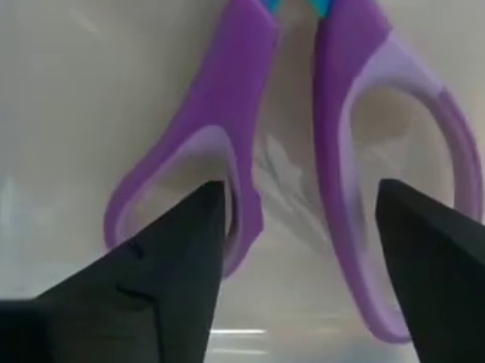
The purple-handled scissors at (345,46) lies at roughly 4 inches from the camera.
